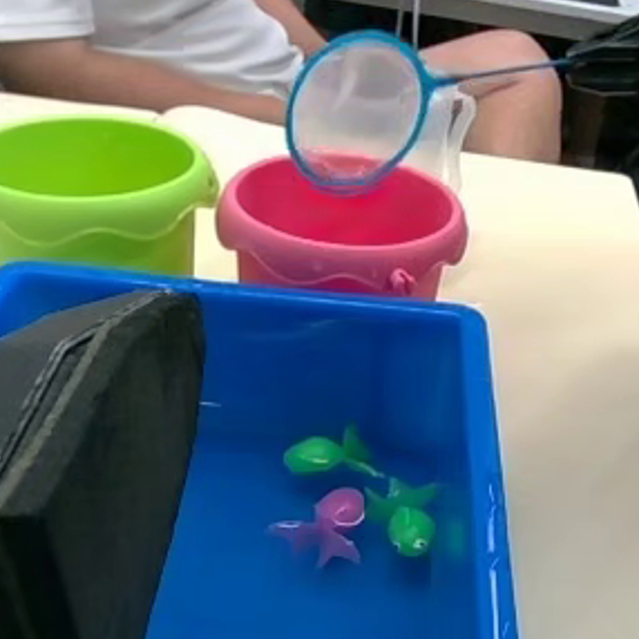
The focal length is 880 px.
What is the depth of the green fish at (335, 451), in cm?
35.2
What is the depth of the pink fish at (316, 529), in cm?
30.7
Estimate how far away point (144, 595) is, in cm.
7.8
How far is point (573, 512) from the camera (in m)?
0.367
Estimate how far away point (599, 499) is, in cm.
37.6
